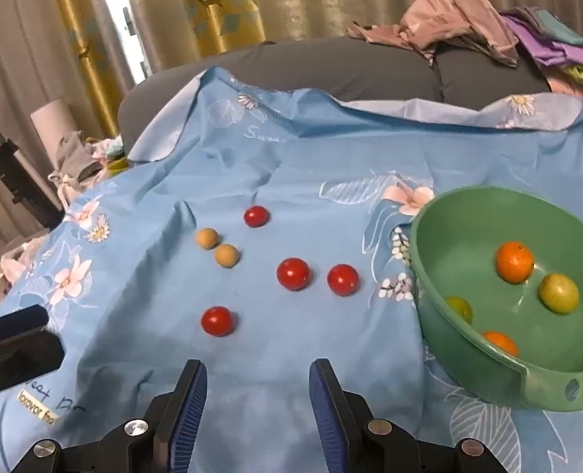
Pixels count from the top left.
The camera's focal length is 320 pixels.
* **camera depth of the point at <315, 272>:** 319 mm
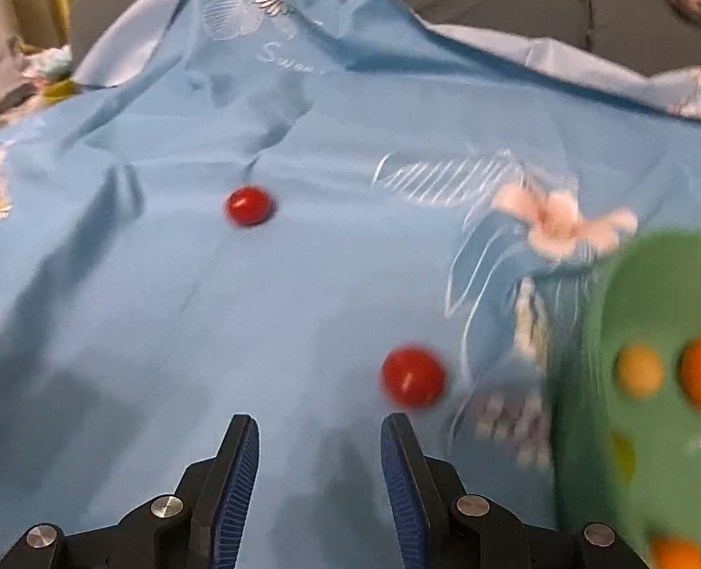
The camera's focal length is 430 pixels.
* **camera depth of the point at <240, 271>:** 250 mm
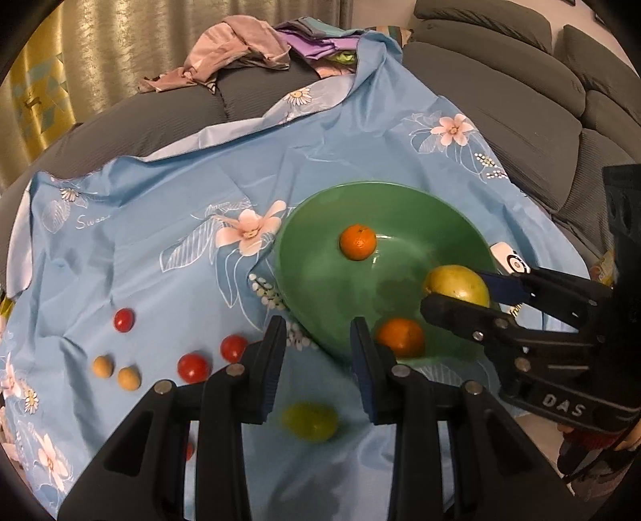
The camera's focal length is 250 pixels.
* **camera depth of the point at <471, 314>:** 102 mm
